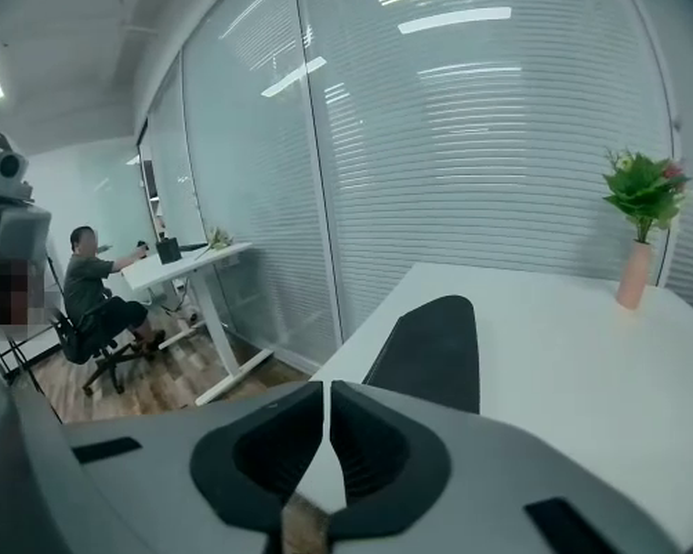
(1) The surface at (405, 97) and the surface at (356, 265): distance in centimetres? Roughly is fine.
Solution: 59
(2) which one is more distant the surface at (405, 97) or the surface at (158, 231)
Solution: surface at (158, 231)
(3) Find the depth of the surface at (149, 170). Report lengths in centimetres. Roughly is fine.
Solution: 225
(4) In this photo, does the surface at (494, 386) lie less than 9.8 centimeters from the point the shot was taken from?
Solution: Nope
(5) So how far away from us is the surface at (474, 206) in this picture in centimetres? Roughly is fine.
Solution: 52
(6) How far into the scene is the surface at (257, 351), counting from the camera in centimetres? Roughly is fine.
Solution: 151
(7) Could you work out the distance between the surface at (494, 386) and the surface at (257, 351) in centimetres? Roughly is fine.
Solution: 164
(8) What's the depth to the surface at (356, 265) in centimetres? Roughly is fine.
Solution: 80
